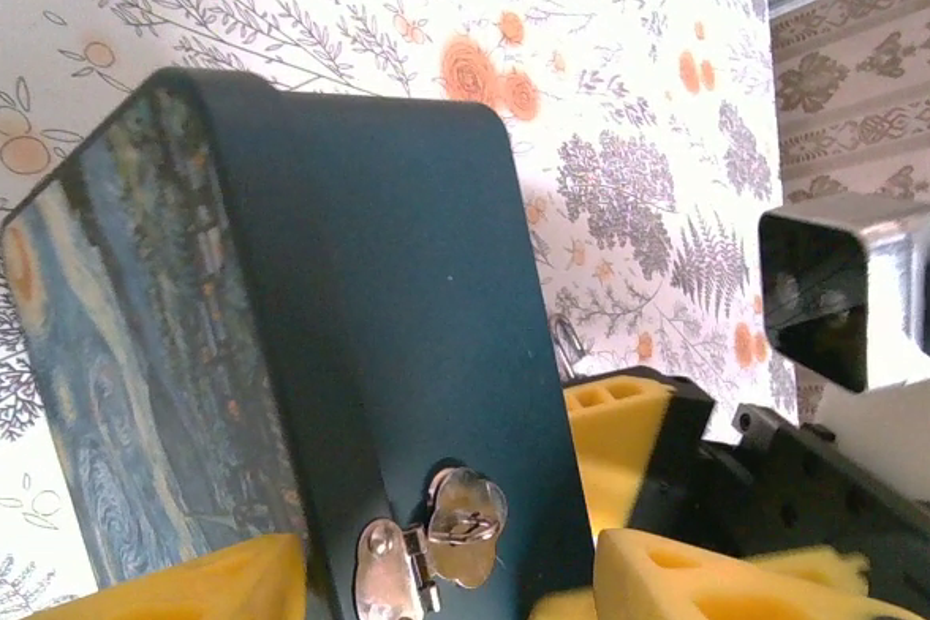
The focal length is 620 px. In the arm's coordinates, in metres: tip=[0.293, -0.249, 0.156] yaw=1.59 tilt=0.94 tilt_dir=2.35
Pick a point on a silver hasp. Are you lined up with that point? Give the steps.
Silver hasp: pixel (430, 560)
Going straight down, the gripper lands at: (395, 547)
Error right in the picture: about 0.008 m
Error up in the picture: about -0.004 m
Picture right, in the arm's axes = (cos(yaw), sin(yaw)) = (cos(1.59), sin(1.59)) = (-0.019, 1.000)
Picture up, in the arm's axes = (-sin(yaw), cos(yaw)) = (-1.000, -0.019)
Move = error right * picture right + error up * picture up = 0.008 * (-0.019, 1.000) + (-0.004) * (-1.000, -0.019) = (0.004, 0.008) m
Target = tip + move = (0.293, -0.249) + (0.004, 0.008) = (0.297, -0.241) m
Distance to move = sqrt(0.004^2 + 0.008^2) = 0.009 m
Lined up (within 0.02 m)? 0.009 < 0.02, so yes
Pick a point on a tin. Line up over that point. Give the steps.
Tin: pixel (386, 271)
Going straight down, the gripper lands at: (395, 547)
Error right in the picture: about -0.002 m
Error up in the picture: about 0.047 m
Picture right, in the arm's axes = (cos(yaw), sin(yaw)) = (cos(1.59), sin(1.59)) = (-0.019, 1.000)
Picture up, in the arm's axes = (-sin(yaw), cos(yaw)) = (-1.000, -0.019)
Move = error right * picture right + error up * picture up = -0.002 * (-0.019, 1.000) + 0.047 * (-1.000, -0.019) = (-0.047, -0.003) m
Target = tip + move = (0.293, -0.249) + (-0.047, -0.003) = (0.246, -0.252) m
Distance to move = sqrt((-0.047)^2 + (-0.003)^2) = 0.047 m
Already lined up (within 0.02 m)? 0.047 >= 0.02, so no
